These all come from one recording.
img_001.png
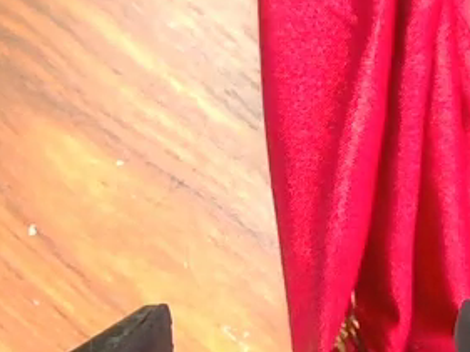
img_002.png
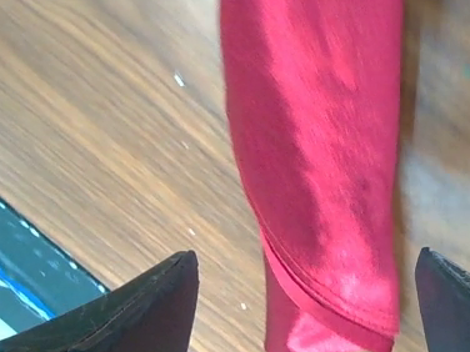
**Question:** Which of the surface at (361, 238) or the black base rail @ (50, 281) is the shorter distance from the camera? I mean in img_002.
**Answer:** The surface at (361, 238).

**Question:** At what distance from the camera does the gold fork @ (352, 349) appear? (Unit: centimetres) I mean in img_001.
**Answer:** 21.1 centimeters.

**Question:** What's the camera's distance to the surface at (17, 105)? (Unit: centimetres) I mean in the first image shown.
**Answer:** 23.2 centimeters.

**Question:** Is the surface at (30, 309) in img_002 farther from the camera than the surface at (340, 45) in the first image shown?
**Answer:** Yes.

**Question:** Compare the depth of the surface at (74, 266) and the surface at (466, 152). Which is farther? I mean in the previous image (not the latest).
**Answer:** The surface at (74, 266).

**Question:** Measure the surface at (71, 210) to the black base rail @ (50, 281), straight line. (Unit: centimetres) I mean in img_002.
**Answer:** 6.9 centimeters.

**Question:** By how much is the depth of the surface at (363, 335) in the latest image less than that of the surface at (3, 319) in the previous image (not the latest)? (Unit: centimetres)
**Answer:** 7.6 centimeters.

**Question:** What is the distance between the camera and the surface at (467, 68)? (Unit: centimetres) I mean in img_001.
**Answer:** 18.1 centimeters.

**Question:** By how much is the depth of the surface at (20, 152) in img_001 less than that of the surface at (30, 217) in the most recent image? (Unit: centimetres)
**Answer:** 8.1 centimeters.

